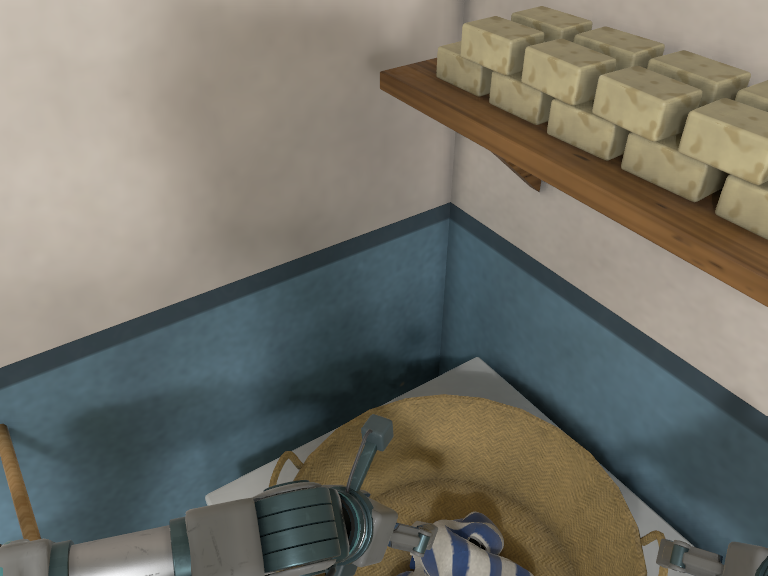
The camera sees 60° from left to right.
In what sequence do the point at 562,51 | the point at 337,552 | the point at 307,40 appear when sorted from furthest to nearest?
the point at 307,40 > the point at 562,51 > the point at 337,552

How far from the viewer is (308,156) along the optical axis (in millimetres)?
1003

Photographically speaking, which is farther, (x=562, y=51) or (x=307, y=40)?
(x=307, y=40)

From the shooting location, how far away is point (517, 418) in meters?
0.976

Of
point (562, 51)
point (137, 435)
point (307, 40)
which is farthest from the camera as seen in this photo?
point (137, 435)

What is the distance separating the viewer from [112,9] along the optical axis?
0.750 m

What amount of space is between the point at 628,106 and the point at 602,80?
38 mm

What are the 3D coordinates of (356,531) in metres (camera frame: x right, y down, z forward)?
(-0.024, 0.216, 0.594)

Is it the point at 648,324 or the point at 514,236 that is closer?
the point at 648,324

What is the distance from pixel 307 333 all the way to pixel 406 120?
409 mm

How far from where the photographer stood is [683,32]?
74.5cm

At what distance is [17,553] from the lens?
470 mm

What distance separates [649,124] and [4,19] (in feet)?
2.149

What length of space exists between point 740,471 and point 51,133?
96.5 centimetres

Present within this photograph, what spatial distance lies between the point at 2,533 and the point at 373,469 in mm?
587

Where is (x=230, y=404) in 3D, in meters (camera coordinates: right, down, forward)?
(-0.270, 0.205, 1.179)

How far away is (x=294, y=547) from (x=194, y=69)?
59.6cm

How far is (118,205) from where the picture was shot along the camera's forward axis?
0.873m

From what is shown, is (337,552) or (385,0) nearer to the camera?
(337,552)

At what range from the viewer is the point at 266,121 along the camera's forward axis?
3.060 feet

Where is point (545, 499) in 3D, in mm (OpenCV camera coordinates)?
(235, 308, 978)

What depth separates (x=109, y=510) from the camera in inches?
45.03

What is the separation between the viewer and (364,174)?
1.083 meters
